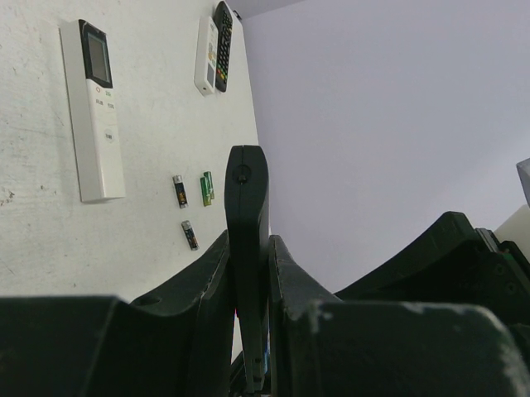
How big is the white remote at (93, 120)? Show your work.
Real size ~ 15.2 cm
Opposite edges: (81, 19), (104, 199)
Size in the image = sqrt((104 - 81)**2 + (199 - 19)**2) = 181 px
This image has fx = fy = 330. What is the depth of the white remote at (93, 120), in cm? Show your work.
Depth = focal length * real size / size in the image = 330 * 15.2 / 181 = 27.7 cm
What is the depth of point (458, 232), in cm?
16.7
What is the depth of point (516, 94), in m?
0.688
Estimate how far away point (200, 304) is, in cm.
7.1
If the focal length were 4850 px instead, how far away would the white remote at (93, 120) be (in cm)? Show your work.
Depth = focal length * real size / size in the image = 4850 * 15.2 / 181 = 407.3 cm
